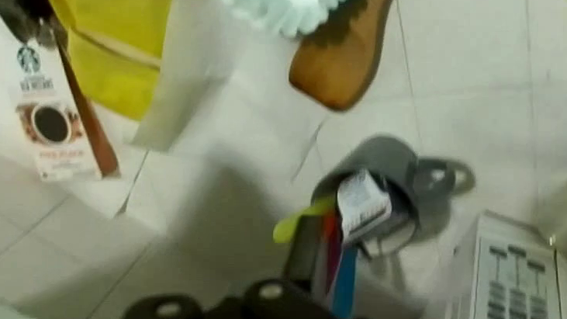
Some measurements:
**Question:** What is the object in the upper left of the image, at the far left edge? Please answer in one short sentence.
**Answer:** It is a Starbucks coffee package.

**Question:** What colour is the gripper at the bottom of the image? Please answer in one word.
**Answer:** Black

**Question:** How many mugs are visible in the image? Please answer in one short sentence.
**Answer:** There is one mug visible.

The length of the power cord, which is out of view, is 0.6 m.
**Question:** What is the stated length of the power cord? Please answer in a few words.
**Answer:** 0.6 m

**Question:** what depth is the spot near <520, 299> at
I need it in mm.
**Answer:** 449 mm.

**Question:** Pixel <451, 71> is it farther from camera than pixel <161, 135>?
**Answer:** No.

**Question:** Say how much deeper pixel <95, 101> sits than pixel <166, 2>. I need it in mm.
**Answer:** 90 mm.

